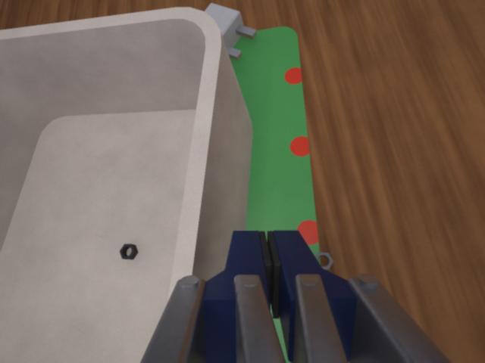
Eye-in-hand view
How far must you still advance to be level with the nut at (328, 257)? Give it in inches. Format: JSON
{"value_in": 2.1}

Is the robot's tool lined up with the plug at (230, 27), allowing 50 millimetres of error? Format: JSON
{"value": false}

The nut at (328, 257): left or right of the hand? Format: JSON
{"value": "right"}

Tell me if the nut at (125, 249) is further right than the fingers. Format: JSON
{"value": false}

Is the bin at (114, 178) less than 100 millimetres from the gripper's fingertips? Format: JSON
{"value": false}

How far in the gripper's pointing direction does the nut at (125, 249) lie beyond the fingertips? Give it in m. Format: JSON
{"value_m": 0.082}

